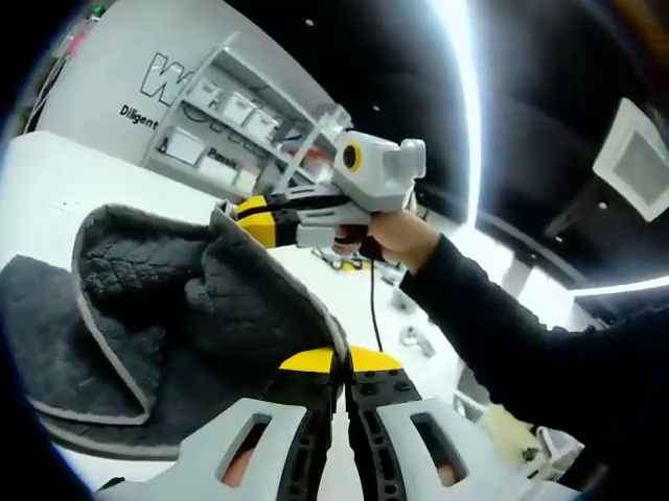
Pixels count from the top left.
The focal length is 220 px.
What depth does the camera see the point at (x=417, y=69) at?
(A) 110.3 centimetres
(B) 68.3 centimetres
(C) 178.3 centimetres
C
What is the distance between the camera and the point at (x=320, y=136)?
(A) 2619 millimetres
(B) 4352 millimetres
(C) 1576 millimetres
A
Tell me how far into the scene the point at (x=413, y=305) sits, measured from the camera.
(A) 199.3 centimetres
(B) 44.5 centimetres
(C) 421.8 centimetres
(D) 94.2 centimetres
D
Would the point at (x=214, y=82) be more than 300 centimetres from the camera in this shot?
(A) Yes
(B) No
B
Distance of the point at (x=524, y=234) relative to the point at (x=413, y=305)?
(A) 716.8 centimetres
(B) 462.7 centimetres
B
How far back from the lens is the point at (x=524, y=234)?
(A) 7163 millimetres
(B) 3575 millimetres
B
